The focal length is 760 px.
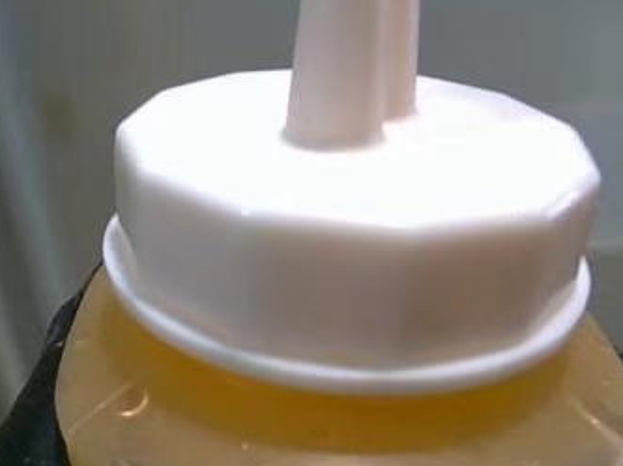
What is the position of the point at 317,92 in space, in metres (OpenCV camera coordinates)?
(0.000, -0.011, 0.059)

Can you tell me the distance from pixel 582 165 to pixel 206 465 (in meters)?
0.04

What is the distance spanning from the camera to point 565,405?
0.06 m

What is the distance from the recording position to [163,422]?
5.5 cm

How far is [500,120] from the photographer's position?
0.223ft

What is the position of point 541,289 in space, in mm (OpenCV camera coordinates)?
(17, 4, 58)

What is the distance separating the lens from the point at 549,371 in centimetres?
6.3

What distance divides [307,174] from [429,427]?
0.068 ft

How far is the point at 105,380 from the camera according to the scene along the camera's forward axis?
5.9cm

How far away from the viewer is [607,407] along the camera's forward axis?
0.206 ft

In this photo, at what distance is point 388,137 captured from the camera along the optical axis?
62mm

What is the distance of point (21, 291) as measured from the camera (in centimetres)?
29.3

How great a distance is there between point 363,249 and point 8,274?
0.27m

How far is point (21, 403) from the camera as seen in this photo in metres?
0.06

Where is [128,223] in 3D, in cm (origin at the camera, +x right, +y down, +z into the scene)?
(-1.5, -0.1, 6.0)

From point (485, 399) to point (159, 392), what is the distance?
0.082 feet
